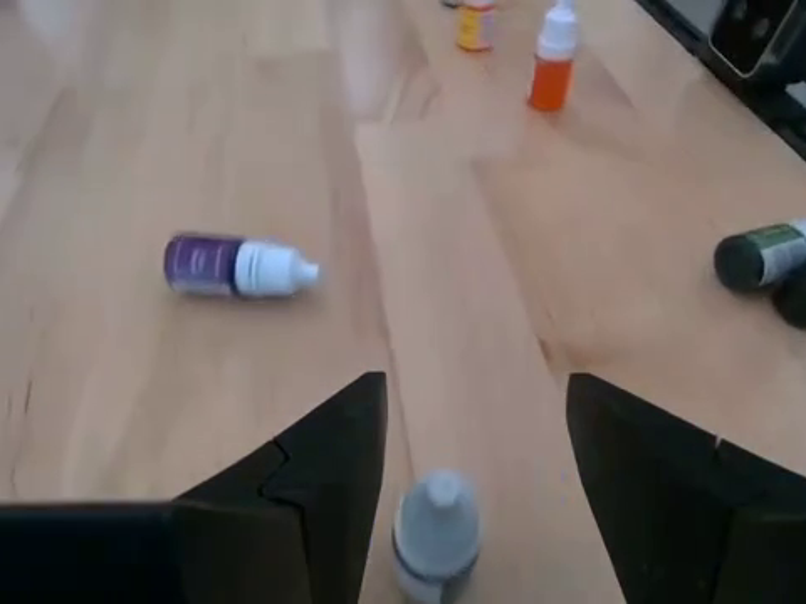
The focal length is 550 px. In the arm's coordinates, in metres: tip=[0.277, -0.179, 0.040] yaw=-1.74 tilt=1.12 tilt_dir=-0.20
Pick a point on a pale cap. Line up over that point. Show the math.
Pale cap: pixel (435, 527)
Where the gripper would land: (458, 509)
Gap right in the picture ~ -0.009 m
Gap up in the picture ~ -0.021 m
Picture right, in the arm's axes = (cos(yaw), sin(yaw)) = (cos(-1.74), sin(-1.74)) = (-0.168, -0.986)
Picture up, in the arm's axes = (-sin(yaw), cos(yaw)) = (0.986, -0.168)
Move = gap right * picture right + gap up * picture up = -0.009 * (-0.168, -0.986) + (-0.021) * (0.986, -0.168) = (-0.019, 0.012) m
Target = tip + move = (0.277, -0.179) + (-0.019, 0.012) = (0.258, -0.167) m
Length of the move = sqrt((-0.019)**2 + 0.012**2) = 0.022 m
Lined up already (within 0.02 m)? 0.022 >= 0.02, so no
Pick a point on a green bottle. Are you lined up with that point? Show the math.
Green bottle: pixel (771, 254)
Where the gripper would land: (458, 509)
Gap right in the picture ~ 0.105 m
Gap up in the picture ~ 0.077 m
Picture right, in the arm's axes = (cos(yaw), sin(yaw)) = (cos(-1.74), sin(-1.74)) = (-0.168, -0.986)
Picture up, in the arm's axes = (-sin(yaw), cos(yaw)) = (0.986, -0.168)
Move = gap right * picture right + gap up * picture up = 0.105 * (-0.168, -0.986) + 0.077 * (0.986, -0.168) = (0.058, -0.116) m
Target = tip + move = (0.277, -0.179) + (0.058, -0.116) = (0.335, -0.295) m
Length of the move = sqrt(0.058**2 + (-0.116)**2) = 0.130 m
Lined up (within 0.02 m)? 0.130 >= 0.02, so no
